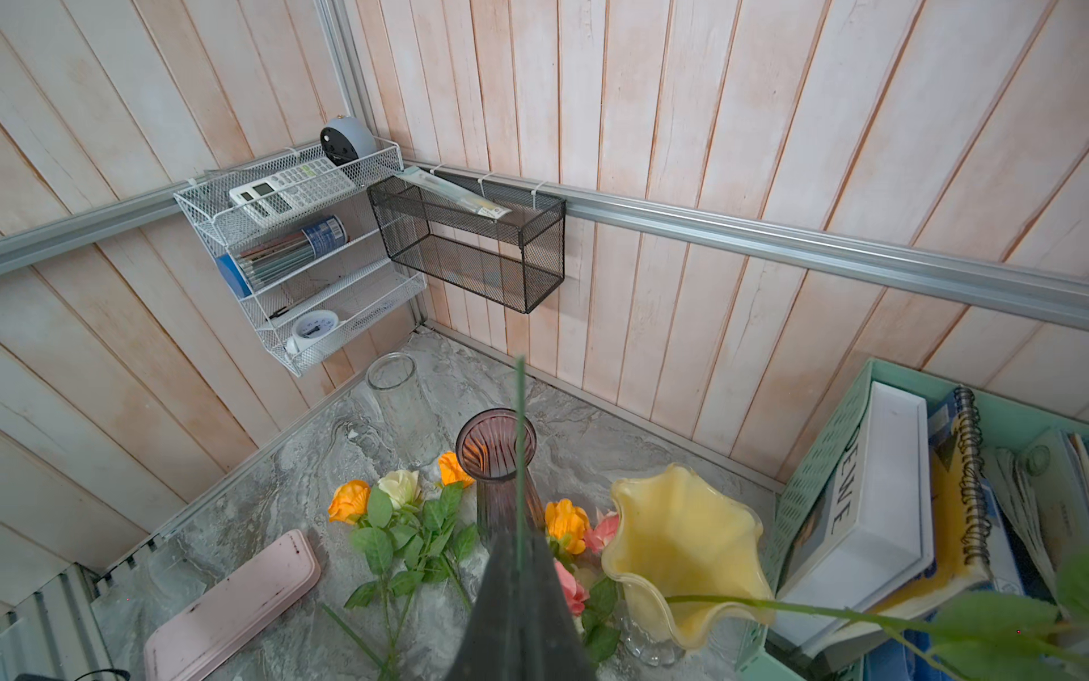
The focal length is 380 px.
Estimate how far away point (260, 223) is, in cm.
53.7
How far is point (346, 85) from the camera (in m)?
0.676
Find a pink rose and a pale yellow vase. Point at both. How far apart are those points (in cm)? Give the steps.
Pink rose: pixel (572, 594), depth: about 7.0 cm
Pale yellow vase: pixel (682, 549), depth: about 40.4 cm
Offset across the image: about 23.3 cm
Depth offset = 40.4 - 7.0 = 33.4 cm
Straight-line distance = sqrt(offset across the image^2 + depth offset^2) = sqrt(23.3^2 + 33.4^2) = 40.7 cm
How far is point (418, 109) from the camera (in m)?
0.658
